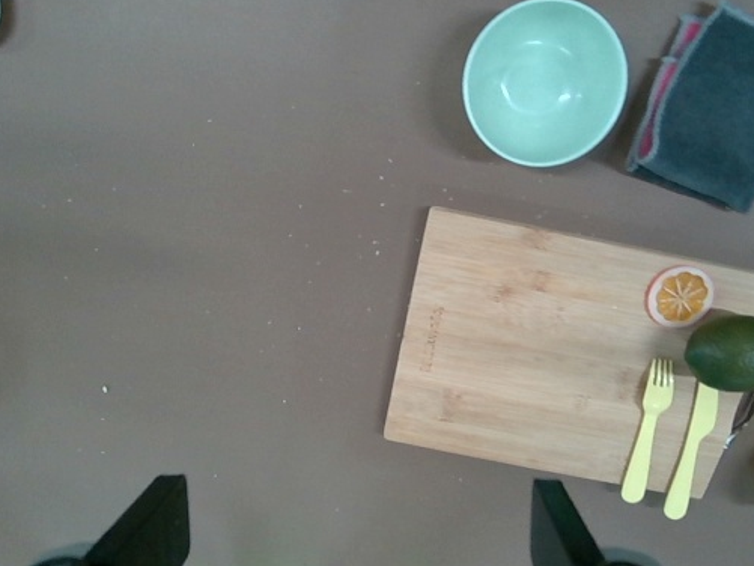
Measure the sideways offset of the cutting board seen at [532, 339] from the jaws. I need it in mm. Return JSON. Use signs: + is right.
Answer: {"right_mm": 132}
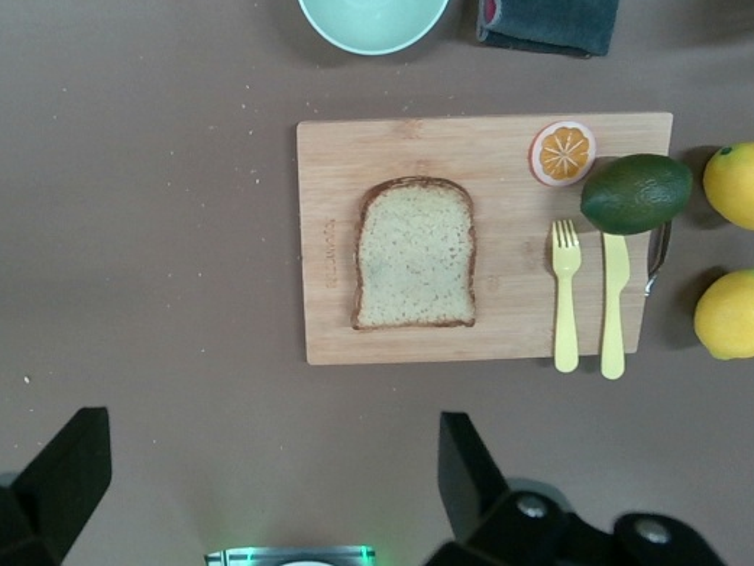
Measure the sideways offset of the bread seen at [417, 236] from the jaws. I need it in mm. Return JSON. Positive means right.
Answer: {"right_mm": 106}
